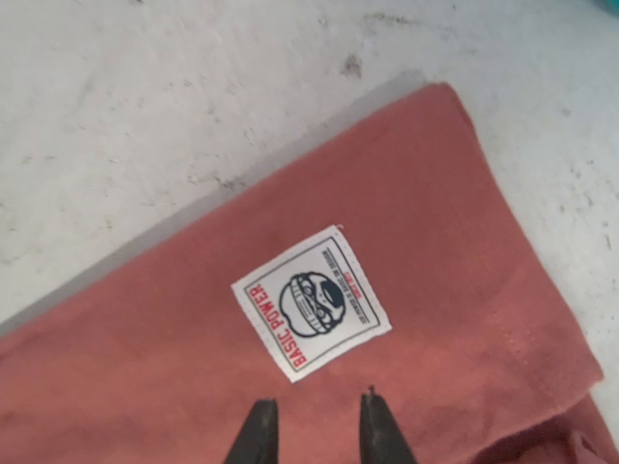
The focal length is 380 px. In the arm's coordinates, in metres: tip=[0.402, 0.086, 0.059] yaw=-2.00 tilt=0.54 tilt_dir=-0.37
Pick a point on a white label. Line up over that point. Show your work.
White label: pixel (308, 302)
Going straight down, the gripper lands at: (322, 364)
Error right in the image ~ -0.005 m
Error up in the image ~ 0.021 m
Image right, in the arm's axes = (cos(yaw), sin(yaw)) = (cos(-2.00), sin(-2.00)) = (-0.416, -0.909)
Image up, in the arm's axes = (-sin(yaw), cos(yaw)) = (0.909, -0.416)
Move = error right * image right + error up * image up = -0.005 * (-0.416, -0.909) + 0.021 * (0.909, -0.416) = (0.021, -0.004) m
Goal = tip + move = (0.402, 0.086) + (0.021, -0.004) = (0.423, 0.082) m
Distance to move = sqrt(0.021**2 + (-0.004)**2) = 0.021 m
Lined up already (within 0.02 m)? 0.021 >= 0.02, so no
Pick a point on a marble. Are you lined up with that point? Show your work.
Marble: pixel (36, 85)
Going straight down, the gripper lands at: (322, 364)
Error right in the image ~ -0.109 m
Error up in the image ~ 0.095 m
Image right, in the arm's axes = (cos(yaw), sin(yaw)) = (cos(-2.00), sin(-2.00)) = (-0.416, -0.909)
Image up, in the arm's axes = (-sin(yaw), cos(yaw)) = (0.909, -0.416)
Move = error right * image right + error up * image up = -0.109 * (-0.416, -0.909) + 0.095 * (0.909, -0.416) = (0.132, 0.060) m
Goal = tip + move = (0.402, 0.086) + (0.132, 0.060) = (0.534, 0.146) m
Distance to move = sqrt(0.132**2 + 0.060**2) = 0.145 m
Lined up (within 0.02 m)? 0.145 >= 0.02, so no
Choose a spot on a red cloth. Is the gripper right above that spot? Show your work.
Red cloth: pixel (63, 444)
Going straight down, the gripper lands at: (322, 364)
Error right in the image ~ -0.094 m
Error up in the image ~ -0.026 m
Image right, in the arm's axes = (cos(yaw), sin(yaw)) = (cos(-2.00), sin(-2.00)) = (-0.416, -0.909)
Image up, in the arm's axes = (-sin(yaw), cos(yaw)) = (0.909, -0.416)
Move = error right * image right + error up * image up = -0.094 * (-0.416, -0.909) + (-0.026) * (0.909, -0.416) = (0.015, 0.096) m
Goal = tip + move = (0.402, 0.086) + (0.015, 0.096) = (0.417, 0.182) m
Distance to move = sqrt(0.015**2 + 0.096**2) = 0.097 m
Lined up (within 0.02 m)? 0.097 >= 0.02, so no
